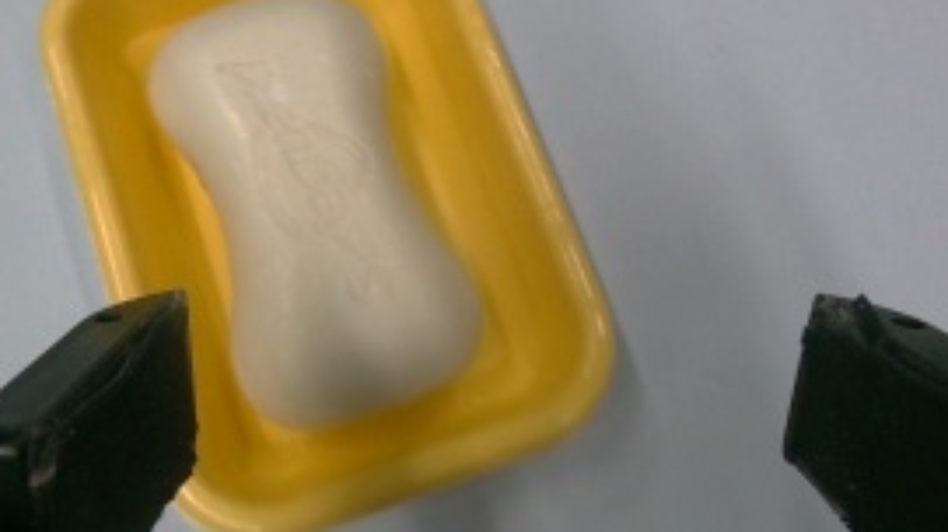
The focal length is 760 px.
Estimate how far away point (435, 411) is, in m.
0.160
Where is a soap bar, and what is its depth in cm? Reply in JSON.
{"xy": [358, 309], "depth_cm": 14.3}
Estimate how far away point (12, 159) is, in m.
0.187
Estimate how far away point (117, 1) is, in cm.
16.5
